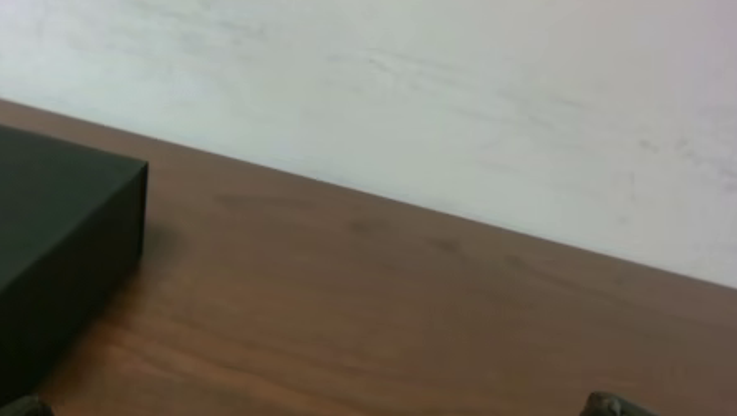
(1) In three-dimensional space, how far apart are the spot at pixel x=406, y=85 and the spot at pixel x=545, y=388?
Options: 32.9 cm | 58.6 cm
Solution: 32.9 cm
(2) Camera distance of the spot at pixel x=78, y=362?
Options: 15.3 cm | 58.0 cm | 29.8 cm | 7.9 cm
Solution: 29.8 cm
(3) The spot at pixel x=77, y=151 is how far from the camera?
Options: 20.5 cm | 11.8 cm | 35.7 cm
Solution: 35.7 cm
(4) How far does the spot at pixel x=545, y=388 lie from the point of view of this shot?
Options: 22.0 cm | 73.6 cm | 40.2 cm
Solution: 40.2 cm
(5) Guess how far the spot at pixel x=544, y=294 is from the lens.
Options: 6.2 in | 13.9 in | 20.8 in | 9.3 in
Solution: 20.8 in
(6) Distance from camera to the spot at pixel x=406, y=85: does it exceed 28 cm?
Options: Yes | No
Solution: Yes
